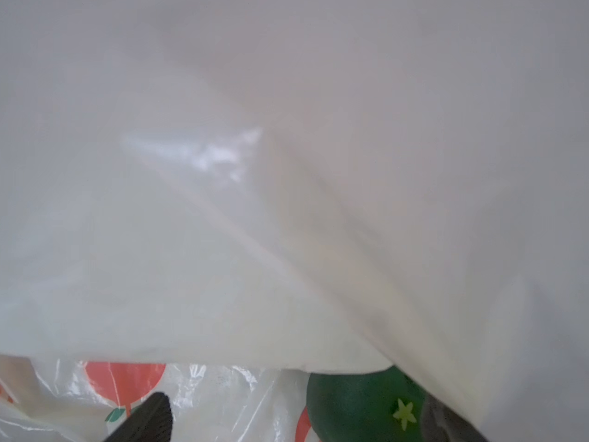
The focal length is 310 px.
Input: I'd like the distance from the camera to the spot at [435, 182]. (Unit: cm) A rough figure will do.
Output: It's about 23 cm away.
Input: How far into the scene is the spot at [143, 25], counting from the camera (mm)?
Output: Looks like 207 mm.
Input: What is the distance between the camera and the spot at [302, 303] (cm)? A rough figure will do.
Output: Looks like 19 cm.
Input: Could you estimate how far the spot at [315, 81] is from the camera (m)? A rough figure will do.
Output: The depth is 0.22 m.
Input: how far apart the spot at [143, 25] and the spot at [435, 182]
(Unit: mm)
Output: Roughly 224 mm.
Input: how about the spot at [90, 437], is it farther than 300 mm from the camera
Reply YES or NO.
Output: NO.
